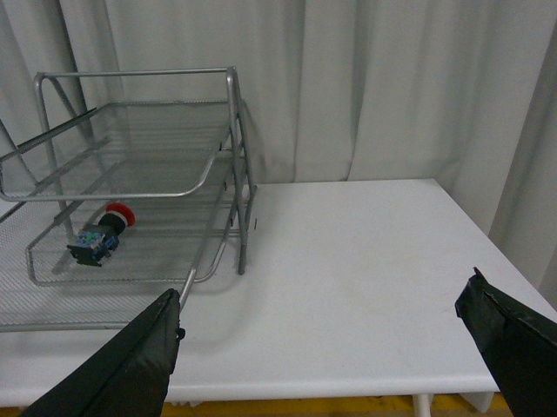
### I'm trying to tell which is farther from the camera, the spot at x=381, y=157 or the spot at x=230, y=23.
spot at x=381, y=157

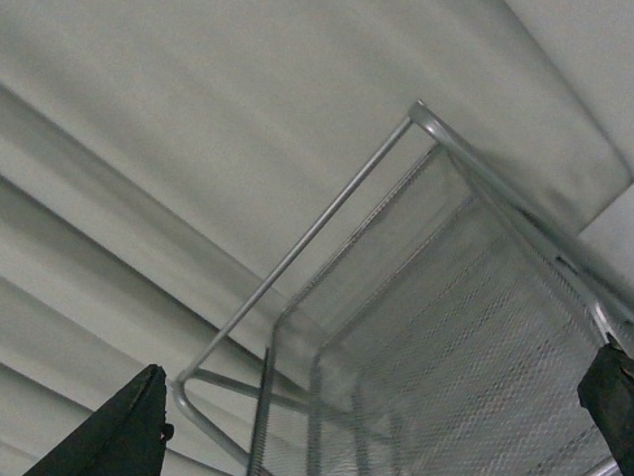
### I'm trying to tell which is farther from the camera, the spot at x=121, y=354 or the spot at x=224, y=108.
spot at x=121, y=354

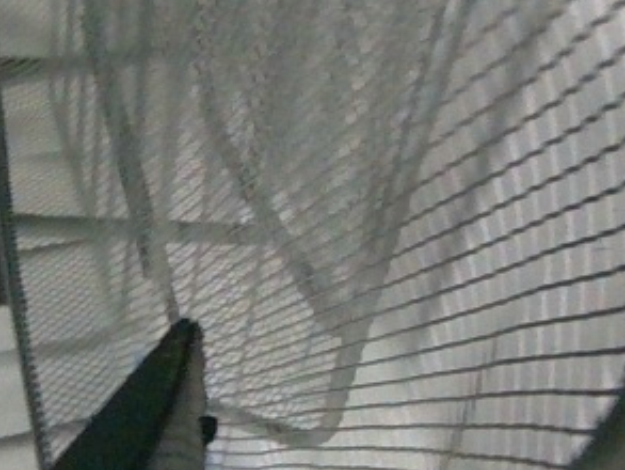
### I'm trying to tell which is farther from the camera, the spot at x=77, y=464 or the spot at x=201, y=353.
spot at x=201, y=353

